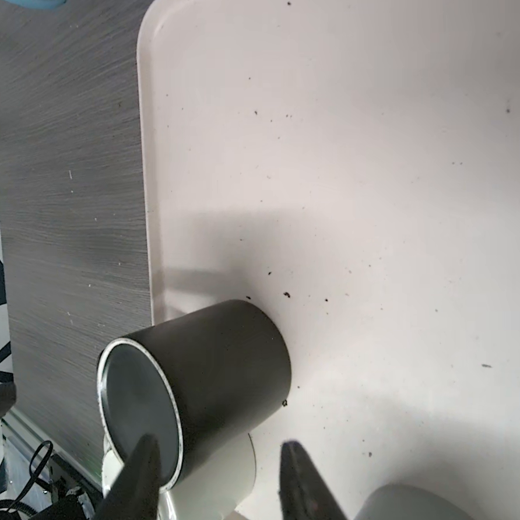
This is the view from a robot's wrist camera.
Grasp planning: width of the black mug at x=191, y=379 (centimetres)? Format: JSON Answer: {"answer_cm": 7.4}
How long is the black mug at x=191, y=379 physically (centimetres)? Format: JSON Answer: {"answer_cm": 12.0}
What's the range from the camera to the black mug at x=191, y=379 (centimetres)? Format: JSON Answer: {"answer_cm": 20.5}
Estimate how far from the lens the tray at x=358, y=65 is. Answer in centimetres. Format: JSON Answer: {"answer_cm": 21.2}
